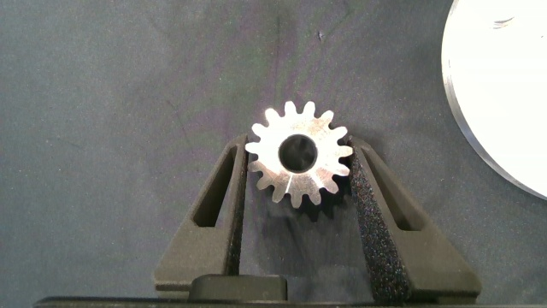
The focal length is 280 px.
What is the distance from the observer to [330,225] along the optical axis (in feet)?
0.428

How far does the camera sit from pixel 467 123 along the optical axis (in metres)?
0.120

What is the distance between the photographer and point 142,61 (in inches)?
5.53

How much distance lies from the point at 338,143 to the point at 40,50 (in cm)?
16.3

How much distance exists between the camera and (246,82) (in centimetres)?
13.5

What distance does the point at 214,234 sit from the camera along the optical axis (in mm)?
73

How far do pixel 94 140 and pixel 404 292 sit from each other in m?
0.152

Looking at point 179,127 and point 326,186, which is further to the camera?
point 179,127

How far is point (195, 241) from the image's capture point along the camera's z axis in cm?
7.2

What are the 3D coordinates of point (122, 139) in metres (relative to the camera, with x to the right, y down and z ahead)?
(-0.077, -0.007, 0.142)

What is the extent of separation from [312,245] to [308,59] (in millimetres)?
89

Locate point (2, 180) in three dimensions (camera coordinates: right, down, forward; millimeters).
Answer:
(-147, 14, 149)

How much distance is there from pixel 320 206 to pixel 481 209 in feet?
0.238

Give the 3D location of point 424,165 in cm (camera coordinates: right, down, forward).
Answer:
(6.9, 0.5, 12.7)

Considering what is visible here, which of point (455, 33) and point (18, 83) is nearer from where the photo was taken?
point (455, 33)

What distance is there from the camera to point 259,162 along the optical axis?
115 mm

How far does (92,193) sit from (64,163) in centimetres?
2.2

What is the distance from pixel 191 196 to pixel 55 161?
7.7 centimetres

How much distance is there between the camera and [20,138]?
0.485 feet

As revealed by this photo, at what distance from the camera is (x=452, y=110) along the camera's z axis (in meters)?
0.125

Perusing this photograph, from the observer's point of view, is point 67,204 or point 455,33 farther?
point 67,204
